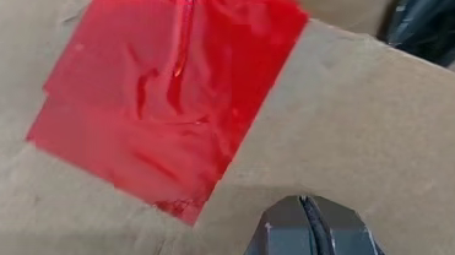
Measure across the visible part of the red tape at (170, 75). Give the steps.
Physical size ≈ 4.5 cm
Opposite edges: (77, 26), (253, 119)
Apparent size = √((253 - 77)² + (119 - 26)²) = 199 px
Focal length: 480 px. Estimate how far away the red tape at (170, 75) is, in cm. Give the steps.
Distance from the camera = focal length · physical size / apparent size = 480 · 4.5 / 199 = 10.9 cm
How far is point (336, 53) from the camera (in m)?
0.105
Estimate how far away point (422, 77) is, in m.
0.104
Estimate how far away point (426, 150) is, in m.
0.103
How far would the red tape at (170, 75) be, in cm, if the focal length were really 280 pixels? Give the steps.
Distance from the camera = focal length · physical size / apparent size = 280 · 4.5 / 199 = 6.3 cm
